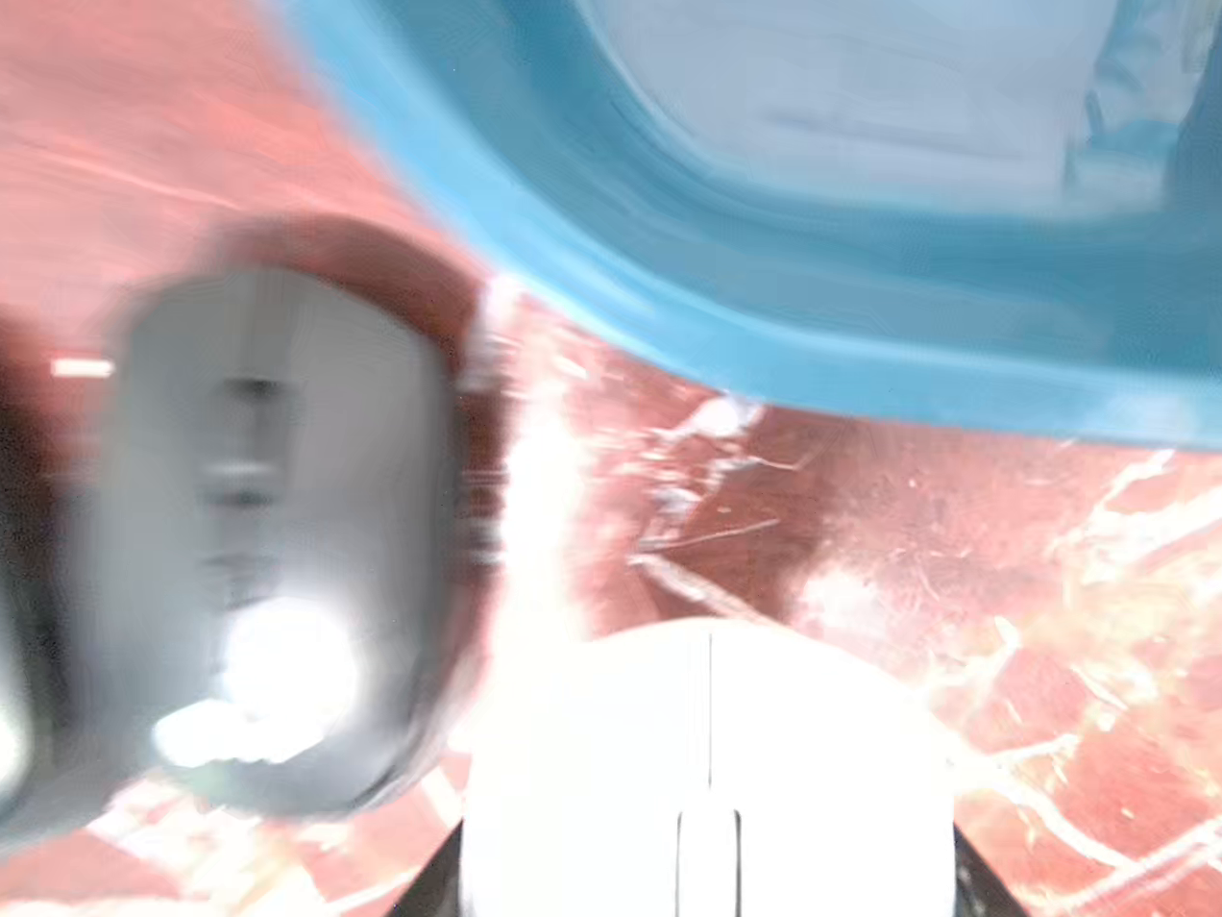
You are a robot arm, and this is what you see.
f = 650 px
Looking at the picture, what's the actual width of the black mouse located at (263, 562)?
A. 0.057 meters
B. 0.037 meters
A
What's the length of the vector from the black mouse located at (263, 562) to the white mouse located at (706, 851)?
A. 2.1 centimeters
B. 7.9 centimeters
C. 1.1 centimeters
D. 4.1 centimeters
B
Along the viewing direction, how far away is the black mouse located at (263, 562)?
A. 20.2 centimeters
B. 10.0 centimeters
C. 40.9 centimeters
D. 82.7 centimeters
B
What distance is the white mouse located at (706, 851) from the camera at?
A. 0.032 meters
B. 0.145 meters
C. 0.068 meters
C
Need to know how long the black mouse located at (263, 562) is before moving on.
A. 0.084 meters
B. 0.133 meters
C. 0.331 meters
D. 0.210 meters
A
